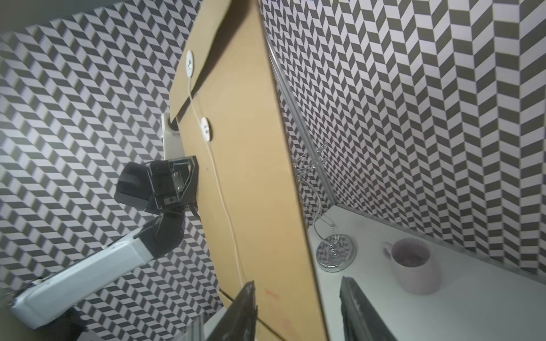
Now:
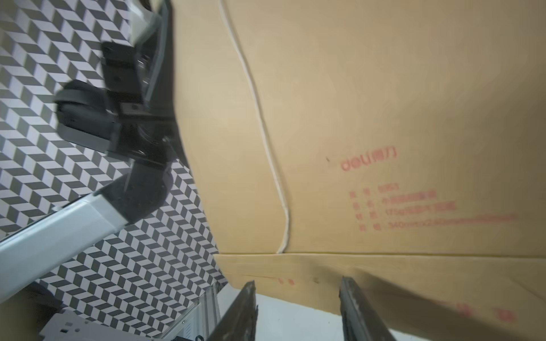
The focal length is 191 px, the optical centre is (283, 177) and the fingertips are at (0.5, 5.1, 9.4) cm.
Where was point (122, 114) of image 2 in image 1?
[164, 204]
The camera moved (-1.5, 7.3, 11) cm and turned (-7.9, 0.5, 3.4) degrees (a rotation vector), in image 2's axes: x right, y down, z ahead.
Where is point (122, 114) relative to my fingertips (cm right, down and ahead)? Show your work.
Match in image 1: (164, 204)
Lens distortion: small, but non-square pixels can throw off triangulation
Depth by eye ≈ 17.4 cm
Right of the camera ≈ -14.9 cm
Down from the camera ≈ -5.4 cm
From the fingertips = (right, down, depth) - fingertips = (-14.9, -5.4, 17.4) - (0.5, 5.1, 9.4) = (-15.4, -10.5, 8.0) cm
Would closing now pinch that exact spot? no
